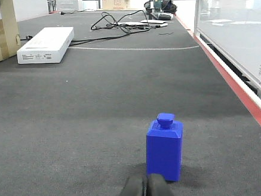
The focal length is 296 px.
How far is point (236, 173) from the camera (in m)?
0.428
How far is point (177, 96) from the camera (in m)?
0.730
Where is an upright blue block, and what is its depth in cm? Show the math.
Position in the image: (164, 148)
Opposite edges: (146, 146), (181, 148)
Size in pixels = sqrt((181 - 146)^2 + (148 - 146)^2) = 35 px
Physical size: about 4.6 cm
Depth = focal length * physical size / size in pixels = 296 * 4.6 / 35 = 38.9 cm
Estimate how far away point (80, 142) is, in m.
0.518
